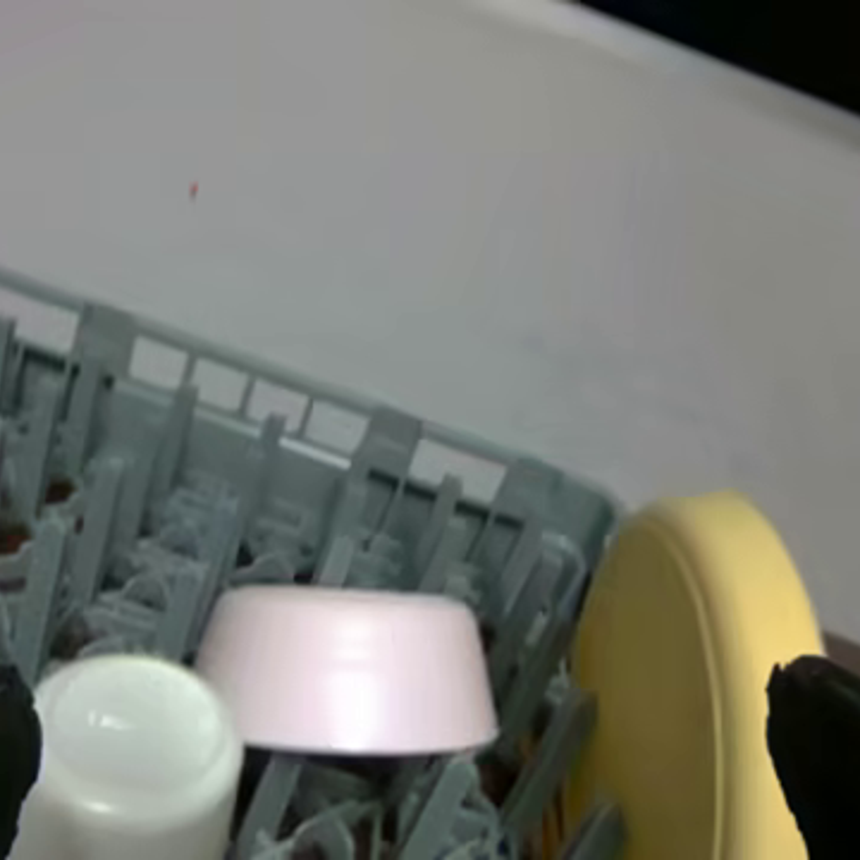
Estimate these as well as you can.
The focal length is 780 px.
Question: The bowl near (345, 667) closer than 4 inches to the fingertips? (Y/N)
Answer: N

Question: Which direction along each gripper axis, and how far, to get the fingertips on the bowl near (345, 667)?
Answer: left: 0.6 inches, then down: 4.0 inches, then forward: 4.6 inches

